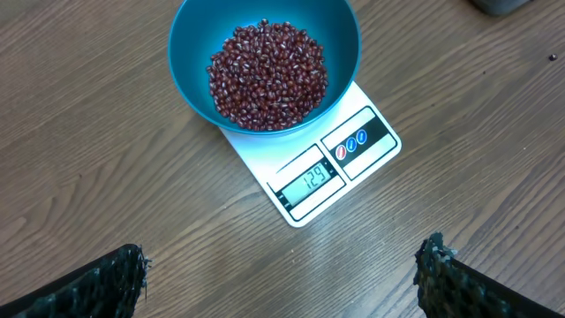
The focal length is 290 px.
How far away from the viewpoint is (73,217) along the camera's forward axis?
1.058 ft

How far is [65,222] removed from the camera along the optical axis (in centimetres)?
32.2

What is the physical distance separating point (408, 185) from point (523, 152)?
0.453 ft

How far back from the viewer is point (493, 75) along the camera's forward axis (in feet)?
1.122

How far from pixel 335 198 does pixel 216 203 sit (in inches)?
5.15

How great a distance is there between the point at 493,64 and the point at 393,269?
27.4cm

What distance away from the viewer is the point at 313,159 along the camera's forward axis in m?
0.308

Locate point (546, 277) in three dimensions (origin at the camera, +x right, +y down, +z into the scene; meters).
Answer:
(0.273, 0.122, 0.295)

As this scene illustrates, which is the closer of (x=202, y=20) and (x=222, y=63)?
(x=202, y=20)

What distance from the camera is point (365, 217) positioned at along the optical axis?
313 mm

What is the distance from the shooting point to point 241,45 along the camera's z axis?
0.989 ft

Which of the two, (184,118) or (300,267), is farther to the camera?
(184,118)

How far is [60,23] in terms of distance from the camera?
37.9cm

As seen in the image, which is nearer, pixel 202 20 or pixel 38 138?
pixel 202 20

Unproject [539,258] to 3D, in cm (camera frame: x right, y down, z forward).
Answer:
(27.0, 10.4, 29.9)

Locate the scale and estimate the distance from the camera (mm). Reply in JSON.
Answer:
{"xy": [375, 155], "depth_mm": 311}

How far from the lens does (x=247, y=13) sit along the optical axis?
305 mm

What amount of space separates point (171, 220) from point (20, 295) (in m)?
0.177

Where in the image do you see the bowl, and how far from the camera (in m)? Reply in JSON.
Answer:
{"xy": [191, 53], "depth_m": 0.276}
